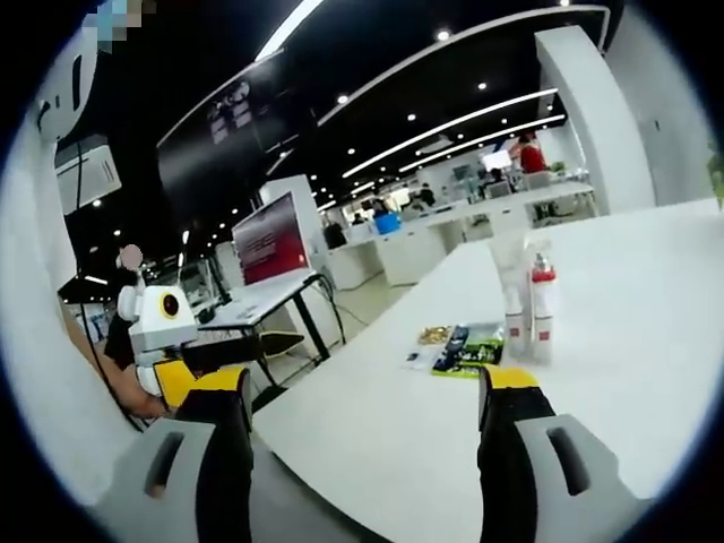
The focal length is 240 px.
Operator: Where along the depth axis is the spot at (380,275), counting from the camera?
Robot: 162 in.
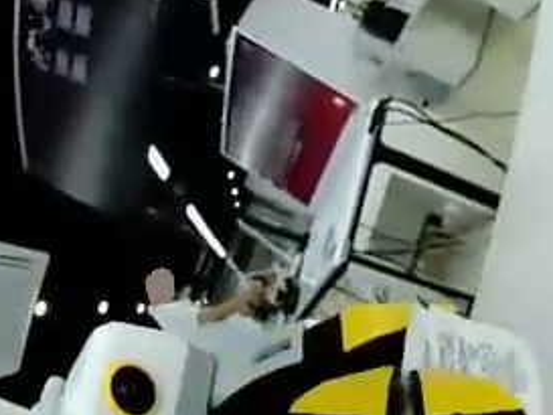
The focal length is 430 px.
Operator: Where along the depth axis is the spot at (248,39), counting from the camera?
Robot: 24 in.
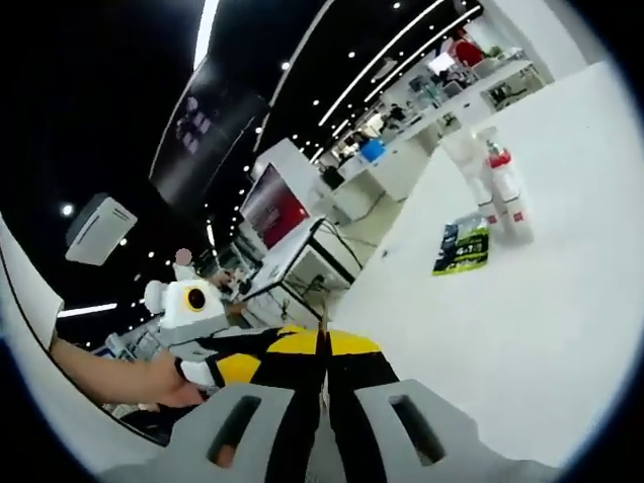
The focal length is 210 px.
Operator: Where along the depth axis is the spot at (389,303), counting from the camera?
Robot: 16 in.
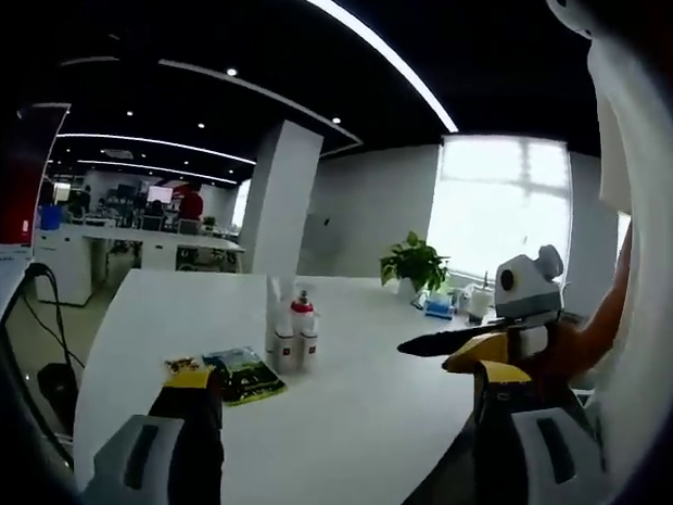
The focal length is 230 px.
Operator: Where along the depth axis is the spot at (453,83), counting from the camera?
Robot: 65 in.
